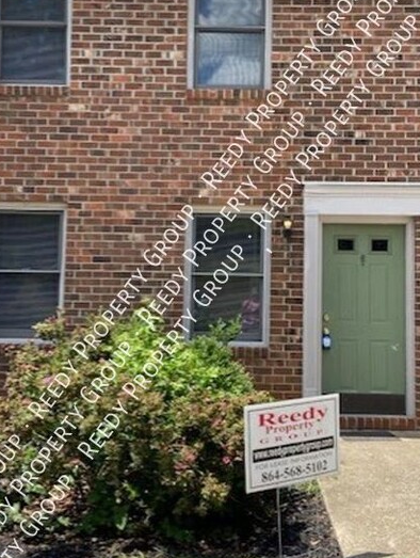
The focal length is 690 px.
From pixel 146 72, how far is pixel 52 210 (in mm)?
1876

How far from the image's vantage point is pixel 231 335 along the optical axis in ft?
21.2

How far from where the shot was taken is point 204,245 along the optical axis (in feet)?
25.3

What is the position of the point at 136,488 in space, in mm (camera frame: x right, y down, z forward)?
(-483, 1385, 4745)

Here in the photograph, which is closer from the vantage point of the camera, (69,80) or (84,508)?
(84,508)

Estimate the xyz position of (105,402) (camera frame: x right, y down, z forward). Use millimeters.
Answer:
(-677, 795, 4579)

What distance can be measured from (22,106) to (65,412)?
4.21 meters

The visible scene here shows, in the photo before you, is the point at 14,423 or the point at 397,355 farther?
the point at 397,355

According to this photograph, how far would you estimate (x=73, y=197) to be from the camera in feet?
25.2

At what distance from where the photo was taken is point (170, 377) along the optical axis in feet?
17.5

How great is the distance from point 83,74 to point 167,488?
493 cm

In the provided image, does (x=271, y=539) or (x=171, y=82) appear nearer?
(x=271, y=539)

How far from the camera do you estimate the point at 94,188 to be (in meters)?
7.65

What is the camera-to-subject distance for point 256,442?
4.37 m

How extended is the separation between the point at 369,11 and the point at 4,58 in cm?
418

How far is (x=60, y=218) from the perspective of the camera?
308 inches

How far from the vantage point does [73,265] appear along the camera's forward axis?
302 inches

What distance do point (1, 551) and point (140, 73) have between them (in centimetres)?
508

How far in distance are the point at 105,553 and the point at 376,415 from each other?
13.0 feet

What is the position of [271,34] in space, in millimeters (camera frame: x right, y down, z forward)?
(686, -2738, 7560)

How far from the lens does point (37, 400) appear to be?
4.88m
